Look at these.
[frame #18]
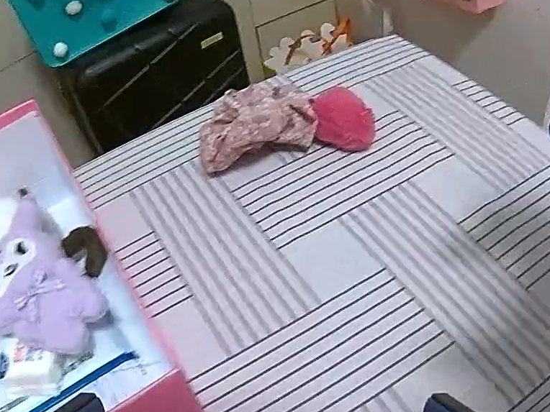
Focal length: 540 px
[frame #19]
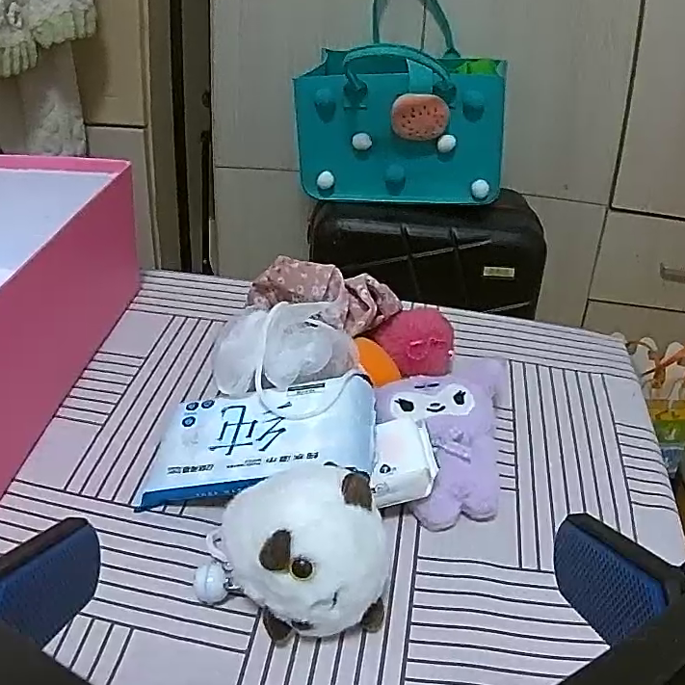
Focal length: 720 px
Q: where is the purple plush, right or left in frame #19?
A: right
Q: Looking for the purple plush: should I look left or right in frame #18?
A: left
